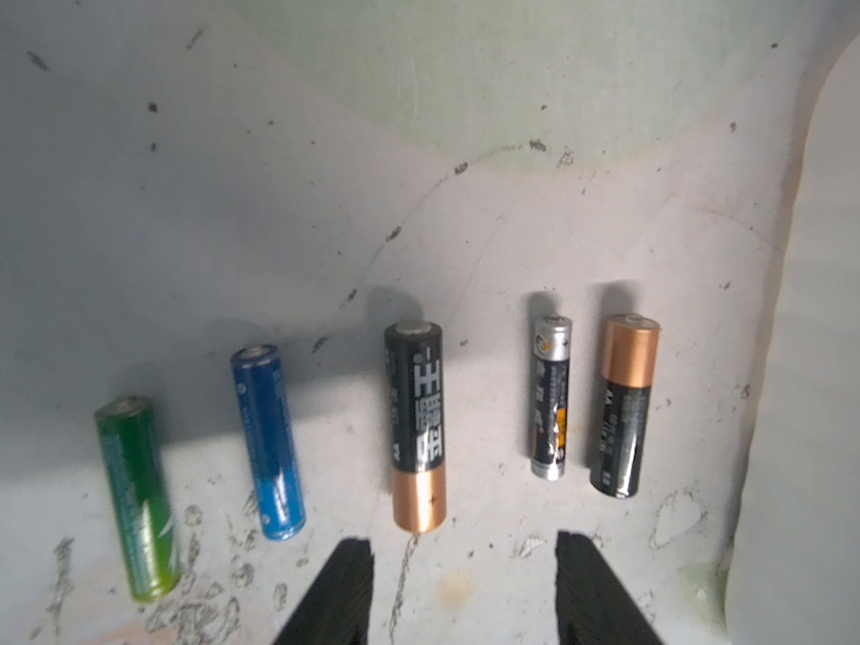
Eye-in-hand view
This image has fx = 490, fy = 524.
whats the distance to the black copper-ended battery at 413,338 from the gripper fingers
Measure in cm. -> 4.0 centimetres
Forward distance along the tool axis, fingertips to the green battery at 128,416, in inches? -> 0.6 inches
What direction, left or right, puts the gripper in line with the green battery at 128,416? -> left
